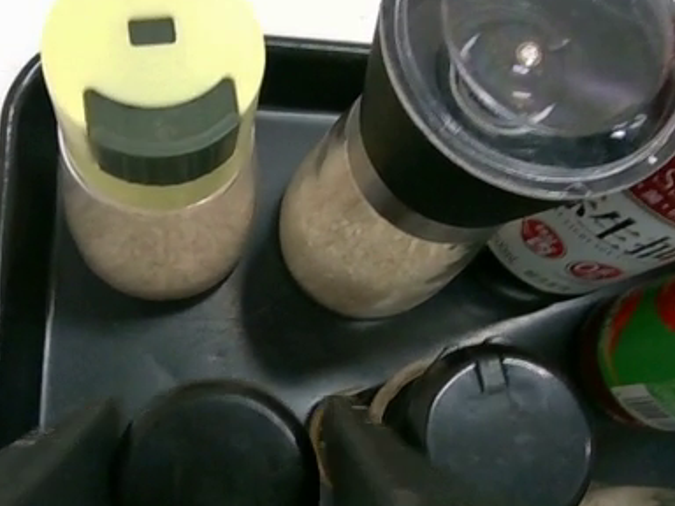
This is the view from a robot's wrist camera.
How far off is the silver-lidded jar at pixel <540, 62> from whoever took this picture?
12.5 centimetres.
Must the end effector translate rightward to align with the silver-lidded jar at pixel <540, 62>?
Yes.
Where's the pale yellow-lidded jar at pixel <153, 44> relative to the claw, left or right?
Left.
